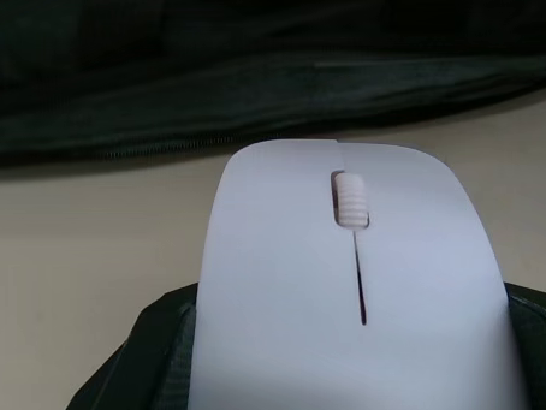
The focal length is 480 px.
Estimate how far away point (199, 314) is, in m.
0.08
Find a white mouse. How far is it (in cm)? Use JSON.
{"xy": [357, 405], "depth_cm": 6.9}
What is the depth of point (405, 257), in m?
0.08
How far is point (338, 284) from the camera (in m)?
0.08
